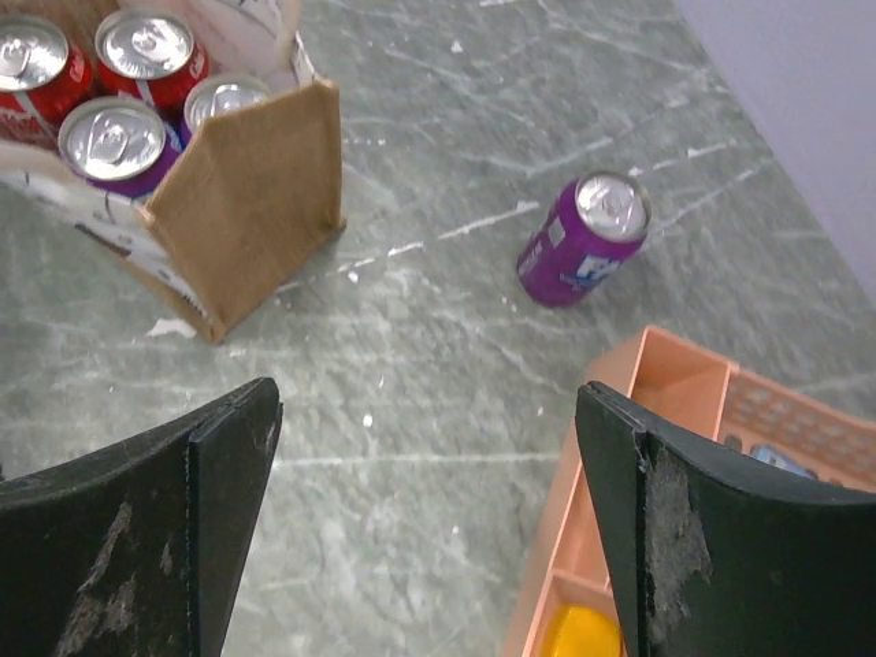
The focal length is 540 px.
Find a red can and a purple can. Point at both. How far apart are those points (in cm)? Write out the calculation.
Red can: at (153, 60), depth: about 31.5 cm
Purple can: at (594, 229), depth: about 34.0 cm
Offset in the image plane: about 28.3 cm
Depth offset = 34.0 - 31.5 = 2.5 cm
Total distance = sqrt(offset in the image plane^2 + depth offset^2) = sqrt(28.3^2 + 2.5^2) = 28.4 cm
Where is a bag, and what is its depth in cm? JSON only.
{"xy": [244, 205], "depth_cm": 32.0}
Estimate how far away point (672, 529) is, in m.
0.090
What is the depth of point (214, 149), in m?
0.275
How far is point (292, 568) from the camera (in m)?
0.348
